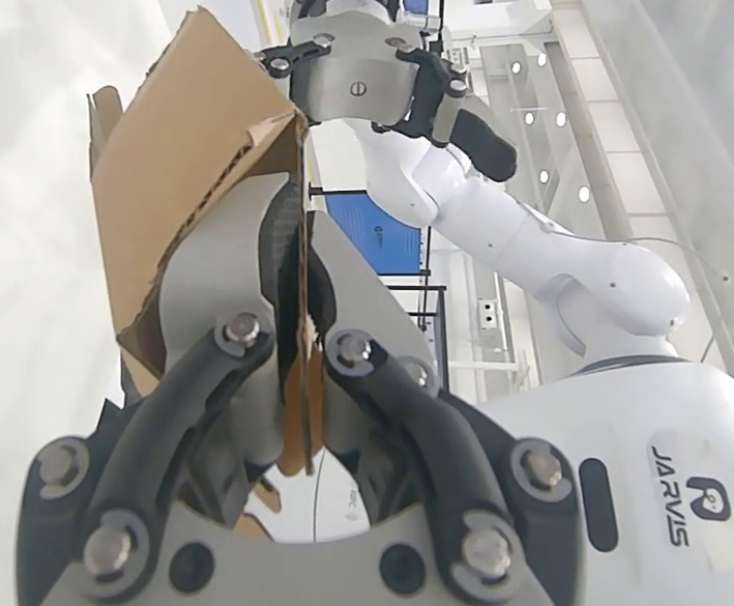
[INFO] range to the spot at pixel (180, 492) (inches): 3
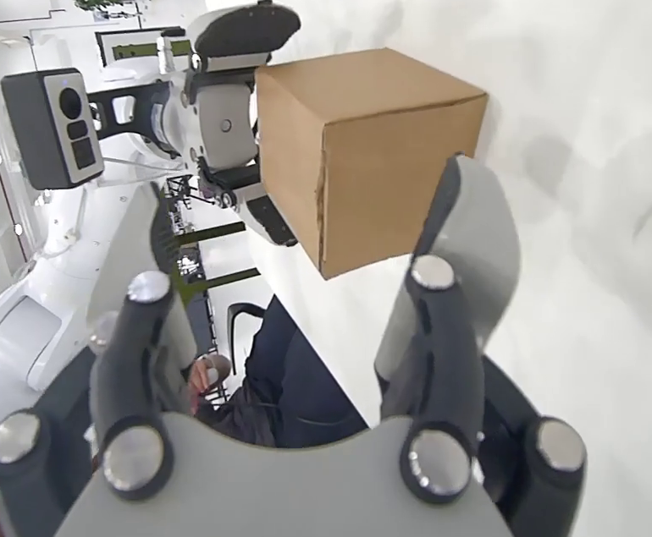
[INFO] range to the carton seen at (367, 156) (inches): 6
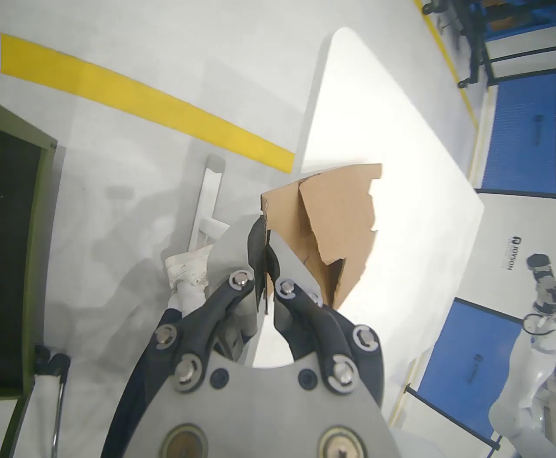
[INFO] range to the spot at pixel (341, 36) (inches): 8
